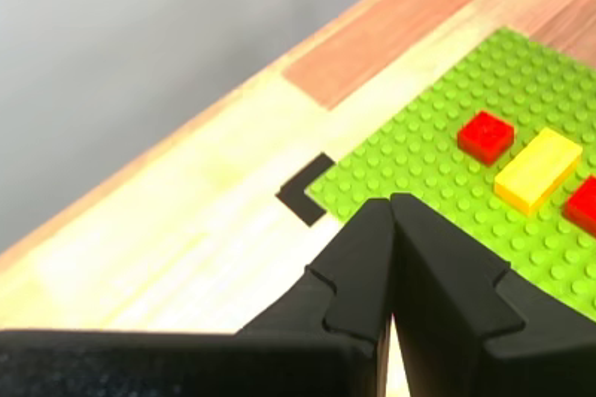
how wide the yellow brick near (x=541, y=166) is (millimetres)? 36 millimetres
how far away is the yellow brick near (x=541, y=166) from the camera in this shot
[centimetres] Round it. 43 centimetres
